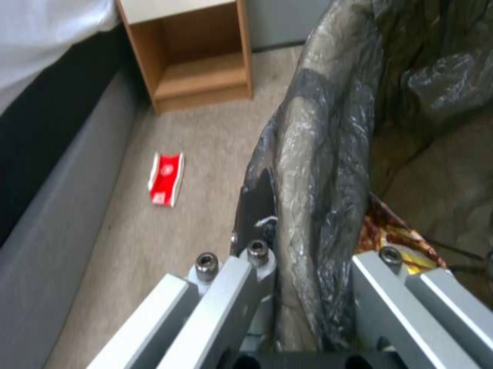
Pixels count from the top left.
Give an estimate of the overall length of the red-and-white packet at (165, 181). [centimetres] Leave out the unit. 14.8
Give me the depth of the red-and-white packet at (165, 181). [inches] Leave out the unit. 30.5
